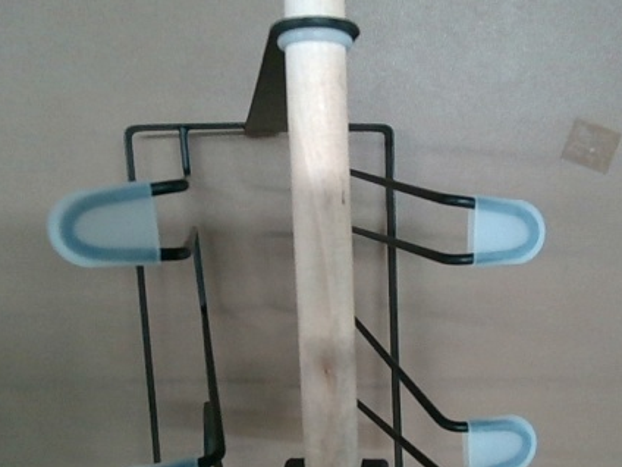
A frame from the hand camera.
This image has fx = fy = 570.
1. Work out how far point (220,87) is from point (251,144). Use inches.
1.3
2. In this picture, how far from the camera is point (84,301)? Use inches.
13.0
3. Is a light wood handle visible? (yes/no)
yes
